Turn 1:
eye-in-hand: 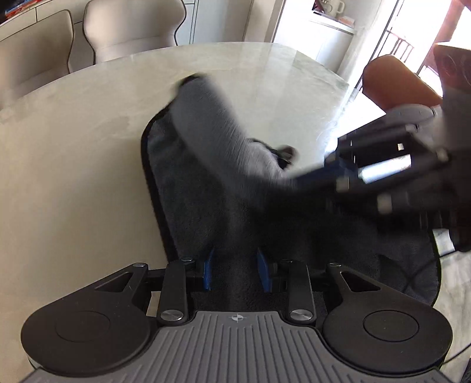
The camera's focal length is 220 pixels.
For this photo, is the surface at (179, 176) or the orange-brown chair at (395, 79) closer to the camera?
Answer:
That's the surface at (179, 176).
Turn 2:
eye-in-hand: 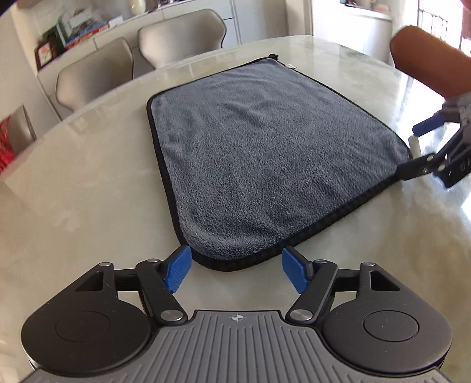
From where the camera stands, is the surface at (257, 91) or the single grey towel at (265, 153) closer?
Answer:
the single grey towel at (265, 153)
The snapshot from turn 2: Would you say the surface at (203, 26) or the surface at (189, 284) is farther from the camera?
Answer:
The surface at (203, 26) sits farther back.
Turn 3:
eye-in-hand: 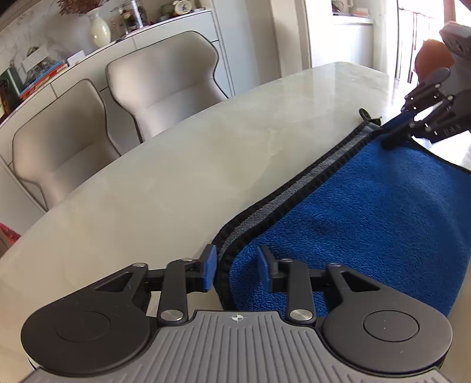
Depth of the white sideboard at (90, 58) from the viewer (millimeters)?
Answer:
Close to 642 millimeters.
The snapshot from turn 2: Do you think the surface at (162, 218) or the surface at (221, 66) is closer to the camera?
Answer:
The surface at (162, 218) is in front.
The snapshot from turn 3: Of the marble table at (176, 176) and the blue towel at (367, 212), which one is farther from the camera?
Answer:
Farther: the marble table
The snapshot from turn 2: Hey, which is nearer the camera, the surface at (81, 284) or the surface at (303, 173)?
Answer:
It looks like the surface at (81, 284) is nearer.
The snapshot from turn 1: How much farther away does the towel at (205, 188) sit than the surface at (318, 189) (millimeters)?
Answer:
Roughly 53 millimeters.
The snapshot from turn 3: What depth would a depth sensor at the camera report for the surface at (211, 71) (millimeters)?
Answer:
Roughly 802 millimeters from the viewpoint.
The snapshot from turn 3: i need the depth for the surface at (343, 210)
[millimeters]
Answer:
Looks like 174 millimeters.
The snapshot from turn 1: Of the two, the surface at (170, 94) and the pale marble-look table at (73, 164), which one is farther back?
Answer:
My answer is the surface at (170, 94).
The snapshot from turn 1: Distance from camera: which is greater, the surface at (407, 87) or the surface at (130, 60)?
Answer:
The surface at (407, 87) lies farther out.
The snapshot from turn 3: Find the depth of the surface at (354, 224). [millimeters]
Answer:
Around 163 millimeters.
